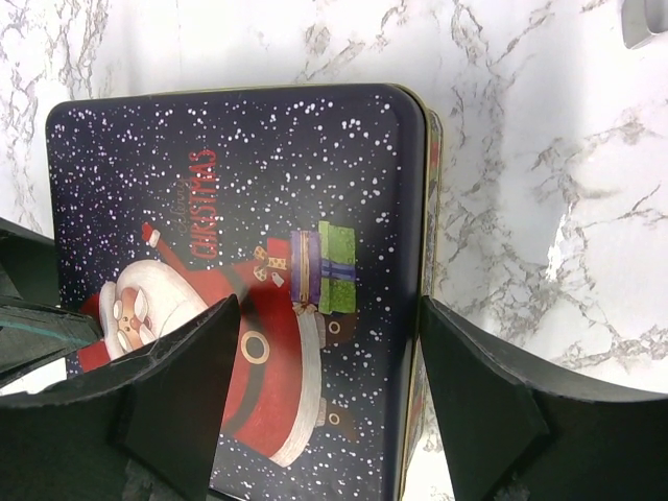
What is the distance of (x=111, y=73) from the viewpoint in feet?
0.783

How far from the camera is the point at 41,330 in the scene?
0.559 ft

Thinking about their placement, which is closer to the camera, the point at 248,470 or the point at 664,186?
the point at 664,186

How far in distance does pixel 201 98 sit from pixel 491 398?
13.2 centimetres

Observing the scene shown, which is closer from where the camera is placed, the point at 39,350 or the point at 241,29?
the point at 39,350

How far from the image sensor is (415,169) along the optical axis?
0.126 meters

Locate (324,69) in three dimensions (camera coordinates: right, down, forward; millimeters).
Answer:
(-4, -84, 189)

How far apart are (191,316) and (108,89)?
16.5 cm

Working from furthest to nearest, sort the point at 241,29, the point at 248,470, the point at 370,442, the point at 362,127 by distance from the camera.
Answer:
the point at 241,29 > the point at 248,470 > the point at 370,442 > the point at 362,127

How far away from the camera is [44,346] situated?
0.173 meters

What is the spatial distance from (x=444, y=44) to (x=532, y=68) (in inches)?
1.43

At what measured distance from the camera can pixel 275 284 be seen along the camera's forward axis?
0.481 ft

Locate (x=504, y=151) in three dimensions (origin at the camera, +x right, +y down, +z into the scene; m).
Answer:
(0.071, -0.041, 0.167)

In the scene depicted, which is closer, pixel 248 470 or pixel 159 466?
pixel 159 466

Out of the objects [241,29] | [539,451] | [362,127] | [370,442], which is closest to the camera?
[539,451]

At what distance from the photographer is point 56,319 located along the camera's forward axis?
0.172 meters

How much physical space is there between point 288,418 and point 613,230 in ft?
0.479

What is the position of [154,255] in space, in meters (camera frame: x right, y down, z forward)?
(-0.073, 0.002, 0.167)

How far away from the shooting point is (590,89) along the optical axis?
0.496 ft

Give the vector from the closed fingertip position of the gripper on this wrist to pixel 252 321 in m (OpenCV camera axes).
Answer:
(-0.028, 0.006, 0.005)

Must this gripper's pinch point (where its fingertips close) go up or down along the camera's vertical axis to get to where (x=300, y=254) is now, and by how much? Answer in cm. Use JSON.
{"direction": "up", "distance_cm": 2.0}

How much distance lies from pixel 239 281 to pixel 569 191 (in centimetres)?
13.4

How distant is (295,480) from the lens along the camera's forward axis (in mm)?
163

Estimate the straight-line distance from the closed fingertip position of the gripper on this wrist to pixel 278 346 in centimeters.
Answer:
2.3

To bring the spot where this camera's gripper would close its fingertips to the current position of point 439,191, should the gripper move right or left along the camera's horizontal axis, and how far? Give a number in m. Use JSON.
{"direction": "right", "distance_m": 0.049}

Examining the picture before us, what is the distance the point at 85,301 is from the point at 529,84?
214 millimetres

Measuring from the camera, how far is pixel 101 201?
173 millimetres
